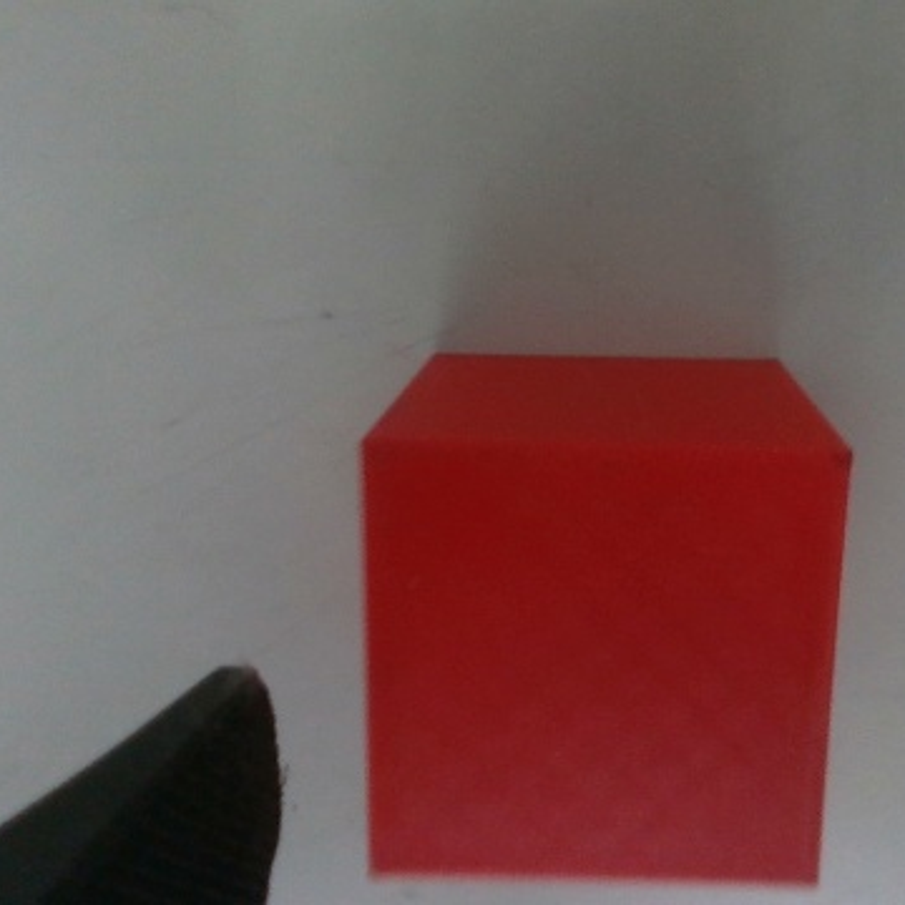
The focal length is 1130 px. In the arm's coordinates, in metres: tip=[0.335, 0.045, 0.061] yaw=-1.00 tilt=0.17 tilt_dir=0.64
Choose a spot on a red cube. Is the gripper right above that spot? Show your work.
Red cube: at (607, 617)
Spot straight below the gripper: (609, 764)
Error right in the picture ~ 0.000 m
Error up in the picture ~ 0.018 m
Picture right, in the arm's axes = (cos(yaw), sin(yaw)) = (cos(-1.00), sin(-1.00)) = (0.540, -0.841)
Picture up, in the arm's axes = (-sin(yaw), cos(yaw)) = (0.841, 0.540)
Move = error right * picture right + error up * picture up = 0.000 * (0.540, -0.841) + 0.018 * (0.841, 0.540) = (0.015, 0.010) m
Goal = tip + move = (0.335, 0.045) + (0.015, 0.010) = (0.350, 0.055) m
Distance to move = sqrt(0.015**2 + 0.010**2) = 0.018 m
Lined up (within 0.02 m)? 0.018 < 0.02, so yes
